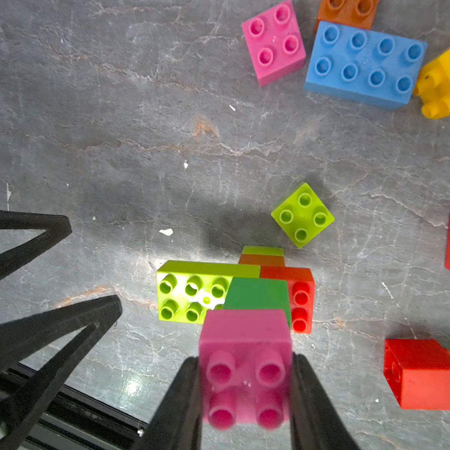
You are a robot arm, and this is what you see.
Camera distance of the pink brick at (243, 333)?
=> I'd estimate 8.7 cm.
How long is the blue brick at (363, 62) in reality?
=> About 6.3 cm, I think.
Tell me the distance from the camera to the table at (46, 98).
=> It's 19.9 cm away.
